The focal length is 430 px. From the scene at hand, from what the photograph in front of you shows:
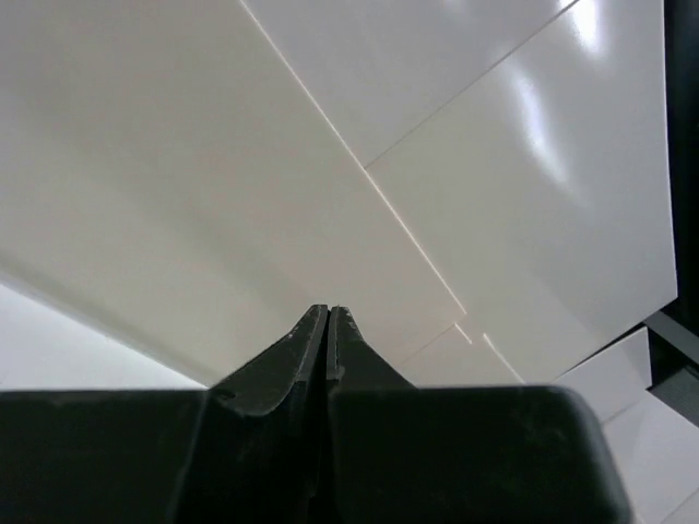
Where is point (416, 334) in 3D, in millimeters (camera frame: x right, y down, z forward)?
(189, 167, 1070)

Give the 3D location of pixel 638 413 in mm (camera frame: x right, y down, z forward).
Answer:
(1072, 524, 1521)

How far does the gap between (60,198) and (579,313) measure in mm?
1213

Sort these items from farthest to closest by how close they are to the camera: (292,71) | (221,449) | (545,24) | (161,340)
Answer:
(161,340), (545,24), (292,71), (221,449)

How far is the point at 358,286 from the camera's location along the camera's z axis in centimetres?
90.9

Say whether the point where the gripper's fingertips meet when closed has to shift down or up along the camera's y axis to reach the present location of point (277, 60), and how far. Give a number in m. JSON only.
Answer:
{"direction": "up", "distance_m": 0.311}

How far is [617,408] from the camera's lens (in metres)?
1.561

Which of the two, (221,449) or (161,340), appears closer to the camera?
(221,449)

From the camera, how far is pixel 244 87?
60.6cm

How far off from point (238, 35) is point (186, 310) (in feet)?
1.594

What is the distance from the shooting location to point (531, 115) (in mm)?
746

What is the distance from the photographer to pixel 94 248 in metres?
0.676

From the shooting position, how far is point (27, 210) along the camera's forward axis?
61.2cm

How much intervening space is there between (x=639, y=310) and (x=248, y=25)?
1.302 metres

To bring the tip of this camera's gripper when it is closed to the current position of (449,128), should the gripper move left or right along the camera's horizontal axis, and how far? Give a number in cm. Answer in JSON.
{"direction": "right", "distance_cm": 18.7}

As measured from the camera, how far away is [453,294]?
96.0 centimetres

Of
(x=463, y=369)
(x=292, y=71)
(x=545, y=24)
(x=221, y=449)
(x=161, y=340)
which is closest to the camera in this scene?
(x=221, y=449)

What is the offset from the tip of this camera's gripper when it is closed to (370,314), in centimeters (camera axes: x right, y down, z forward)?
(7.2, 9.0, 82.5)

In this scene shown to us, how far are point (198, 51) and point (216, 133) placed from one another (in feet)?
0.368

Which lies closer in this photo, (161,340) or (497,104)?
(497,104)

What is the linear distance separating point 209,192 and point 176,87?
0.536ft

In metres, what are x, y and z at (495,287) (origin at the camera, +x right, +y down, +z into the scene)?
(0.358, 0.045, 0.990)

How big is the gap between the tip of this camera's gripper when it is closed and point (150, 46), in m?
0.551

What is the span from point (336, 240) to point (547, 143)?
17.13 inches

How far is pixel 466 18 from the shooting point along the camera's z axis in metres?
0.640

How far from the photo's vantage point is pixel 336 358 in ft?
0.306

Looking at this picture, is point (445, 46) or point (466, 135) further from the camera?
point (466, 135)
